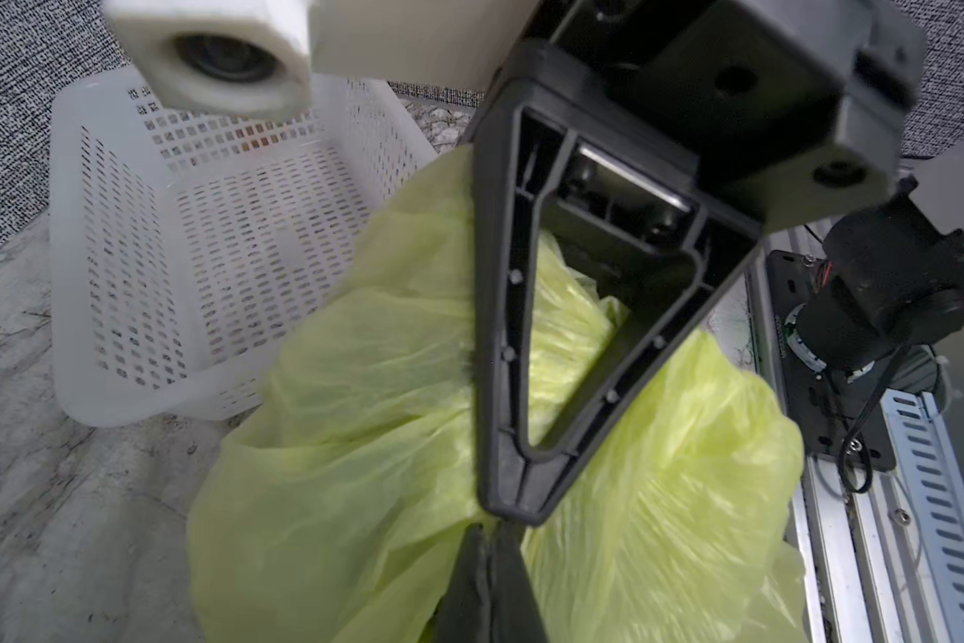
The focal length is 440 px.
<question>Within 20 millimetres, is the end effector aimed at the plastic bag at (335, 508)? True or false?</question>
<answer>false</answer>
